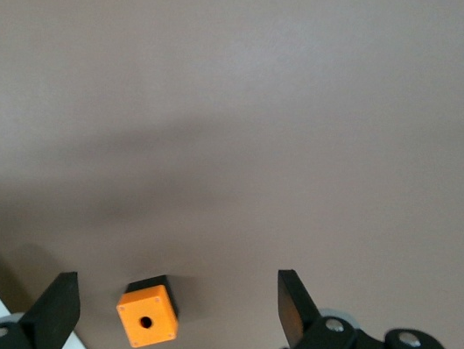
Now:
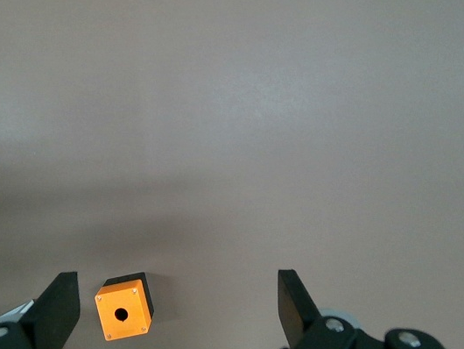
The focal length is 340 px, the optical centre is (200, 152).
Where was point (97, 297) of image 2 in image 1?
[119, 307]
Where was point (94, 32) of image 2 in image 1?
[87, 21]
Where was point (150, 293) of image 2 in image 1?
[174, 297]
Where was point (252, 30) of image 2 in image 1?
[268, 3]
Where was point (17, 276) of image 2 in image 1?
[37, 284]
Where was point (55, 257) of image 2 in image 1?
[73, 264]
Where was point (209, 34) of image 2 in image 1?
[219, 13]
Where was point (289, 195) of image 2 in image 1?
[317, 188]
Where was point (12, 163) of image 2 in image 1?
[17, 171]
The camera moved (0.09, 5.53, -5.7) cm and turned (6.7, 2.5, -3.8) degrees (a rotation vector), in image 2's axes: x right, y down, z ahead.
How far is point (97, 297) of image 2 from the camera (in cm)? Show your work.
In image 1: (119, 307)
Lens distortion: small
Corrected for the turn = (119, 307) rotated by (-6.7, -2.5, 3.8) degrees = (85, 353)
Disparity in y = 353 - 297 = 56 px
Pixels from centre = 353 - 152 = 201 px
Depth = (focal length · move down - pixels from centre · move ahead) / disparity = (340 · 5.53 - 201 · (-5.7)) / 56 = (1880.2 - (-1145.7)) / 56 = 3025.9 / 56 = 54.0 cm
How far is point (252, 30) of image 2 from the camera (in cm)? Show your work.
In image 1: (268, 3)
Lens distortion: small
Corrected for the turn = (268, 3) rotated by (-6.7, -2.5, 3.8) degrees = (258, 53)
Disparity in y = 53 - 30 = 23 px
Pixels from centre = 53 - 152 = -99 px
Depth = (focal length · move down - pixels from centre · move ahead) / disparity = (340 · 5.53 - (-99) · (-5.7)) / 23 = (1880.2 - 564.3) / 23 = 1315.9 / 23 = 57.2 cm
